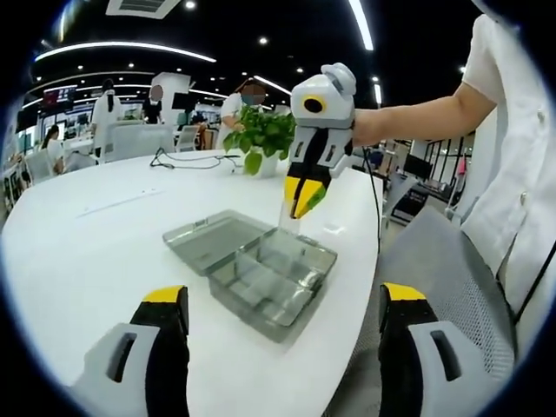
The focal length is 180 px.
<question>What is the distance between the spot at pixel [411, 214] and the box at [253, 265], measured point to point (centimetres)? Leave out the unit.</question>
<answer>307.8</answer>
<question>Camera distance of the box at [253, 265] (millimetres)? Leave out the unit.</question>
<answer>221</answer>
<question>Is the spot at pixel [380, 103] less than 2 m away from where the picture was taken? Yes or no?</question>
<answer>No</answer>
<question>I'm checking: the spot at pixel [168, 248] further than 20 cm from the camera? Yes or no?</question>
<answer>Yes</answer>
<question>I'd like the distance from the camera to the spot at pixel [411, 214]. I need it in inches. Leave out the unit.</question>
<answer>95.9</answer>
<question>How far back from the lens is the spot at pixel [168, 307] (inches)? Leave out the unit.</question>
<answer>2.8</answer>
